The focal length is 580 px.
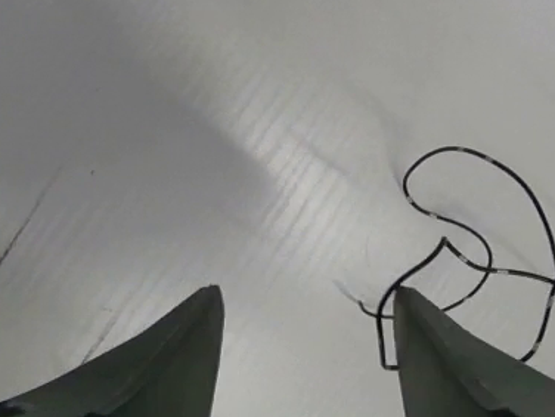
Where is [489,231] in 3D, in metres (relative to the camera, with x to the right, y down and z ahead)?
(0.088, 0.010, 0.236)

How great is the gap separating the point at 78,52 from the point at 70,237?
6.0cm

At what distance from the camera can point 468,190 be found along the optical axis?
228mm

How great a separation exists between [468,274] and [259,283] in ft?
0.299

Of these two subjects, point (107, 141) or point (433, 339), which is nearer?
point (433, 339)

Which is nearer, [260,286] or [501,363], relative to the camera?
[501,363]

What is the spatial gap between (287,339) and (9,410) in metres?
0.157

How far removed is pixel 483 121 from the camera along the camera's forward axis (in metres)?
0.222

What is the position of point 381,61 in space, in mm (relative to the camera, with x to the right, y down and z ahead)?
(36, -52, 206)

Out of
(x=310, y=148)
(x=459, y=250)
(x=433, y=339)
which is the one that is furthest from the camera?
(x=459, y=250)

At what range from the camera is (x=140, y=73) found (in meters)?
0.186

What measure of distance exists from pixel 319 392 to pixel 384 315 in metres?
0.042

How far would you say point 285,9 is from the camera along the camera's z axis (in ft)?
0.633

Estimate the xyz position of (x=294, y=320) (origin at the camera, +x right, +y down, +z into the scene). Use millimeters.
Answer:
(5, 44, 223)

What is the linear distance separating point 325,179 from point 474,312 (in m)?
0.094

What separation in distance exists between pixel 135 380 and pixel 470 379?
5.5 centimetres

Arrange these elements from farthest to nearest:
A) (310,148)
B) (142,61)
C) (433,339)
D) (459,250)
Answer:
1. (459,250)
2. (310,148)
3. (142,61)
4. (433,339)

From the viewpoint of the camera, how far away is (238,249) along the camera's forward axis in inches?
8.24

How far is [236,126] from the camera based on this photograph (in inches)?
7.80

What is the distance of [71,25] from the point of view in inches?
7.01

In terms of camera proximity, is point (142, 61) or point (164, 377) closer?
point (164, 377)

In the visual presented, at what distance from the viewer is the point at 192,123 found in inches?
7.64

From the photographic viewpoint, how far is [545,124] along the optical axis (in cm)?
23.0
